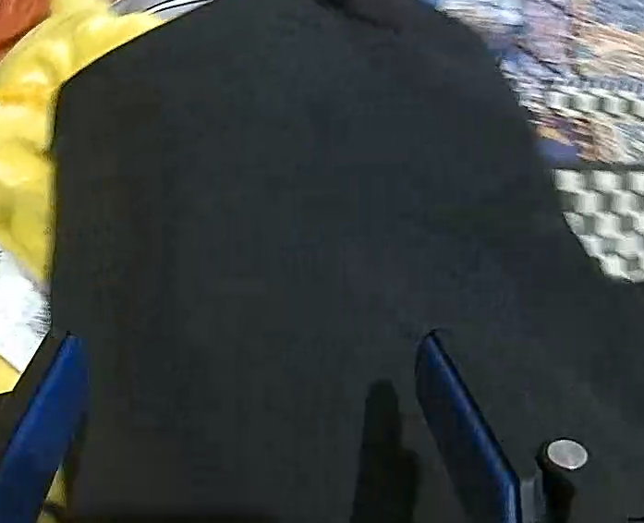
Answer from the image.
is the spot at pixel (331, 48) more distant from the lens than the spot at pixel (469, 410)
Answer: Yes.
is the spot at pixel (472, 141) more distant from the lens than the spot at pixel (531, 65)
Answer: No.
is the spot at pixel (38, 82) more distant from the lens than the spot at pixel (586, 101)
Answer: No.
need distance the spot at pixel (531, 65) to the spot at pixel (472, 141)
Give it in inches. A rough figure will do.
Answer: 12
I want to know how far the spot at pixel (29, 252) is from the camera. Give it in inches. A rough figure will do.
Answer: 8
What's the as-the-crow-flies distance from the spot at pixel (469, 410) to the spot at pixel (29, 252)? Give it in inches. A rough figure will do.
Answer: 7
